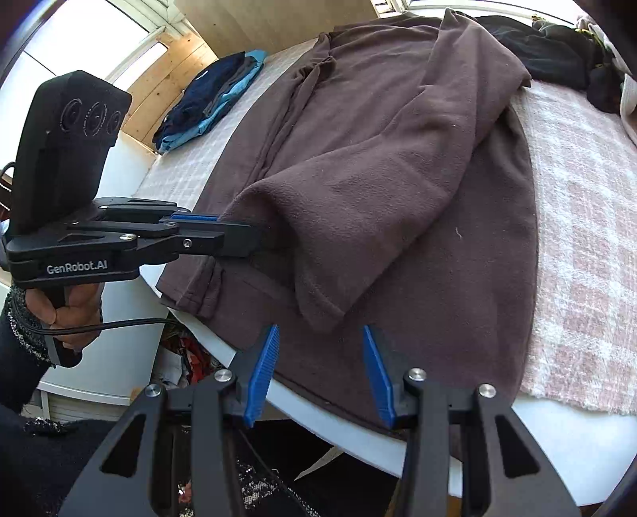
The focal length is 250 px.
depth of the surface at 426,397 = 6.3 cm.
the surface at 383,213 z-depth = 12.3 cm.
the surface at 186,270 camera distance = 20.6 cm.
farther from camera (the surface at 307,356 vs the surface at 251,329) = The surface at 251,329.
